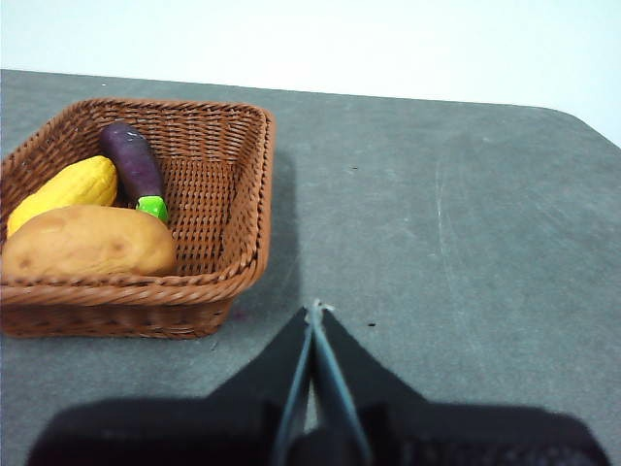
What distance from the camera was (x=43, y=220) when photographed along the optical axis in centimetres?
24.2

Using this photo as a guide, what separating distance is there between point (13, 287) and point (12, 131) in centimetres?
38.6

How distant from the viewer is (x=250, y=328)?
11.25 inches

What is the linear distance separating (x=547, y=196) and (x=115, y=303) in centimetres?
43.0

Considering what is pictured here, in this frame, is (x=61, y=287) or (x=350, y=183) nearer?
(x=61, y=287)

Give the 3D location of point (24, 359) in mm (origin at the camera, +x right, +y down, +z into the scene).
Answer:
(-169, 74, 252)

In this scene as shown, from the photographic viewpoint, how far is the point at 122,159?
0.361 m

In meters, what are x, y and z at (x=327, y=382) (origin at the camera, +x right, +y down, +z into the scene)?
(0.002, 0.033, 0.097)

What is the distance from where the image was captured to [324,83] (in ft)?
2.334

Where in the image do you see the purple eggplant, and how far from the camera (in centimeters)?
[132,165], 35.5 centimeters

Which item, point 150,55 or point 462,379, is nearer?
point 462,379

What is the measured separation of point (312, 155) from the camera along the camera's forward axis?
0.514m

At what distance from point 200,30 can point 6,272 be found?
547 millimetres

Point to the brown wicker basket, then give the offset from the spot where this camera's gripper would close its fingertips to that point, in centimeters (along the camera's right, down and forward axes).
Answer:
(217, 169), offset (-10.1, -8.9, 30.8)

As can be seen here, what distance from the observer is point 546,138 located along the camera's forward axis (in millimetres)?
614

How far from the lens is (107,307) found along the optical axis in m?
0.235

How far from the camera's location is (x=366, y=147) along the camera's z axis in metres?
0.544

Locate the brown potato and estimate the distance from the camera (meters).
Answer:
(86, 244), 0.237 meters

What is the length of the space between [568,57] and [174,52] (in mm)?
611

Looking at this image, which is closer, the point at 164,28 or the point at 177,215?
the point at 177,215

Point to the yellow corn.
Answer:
(66, 192)
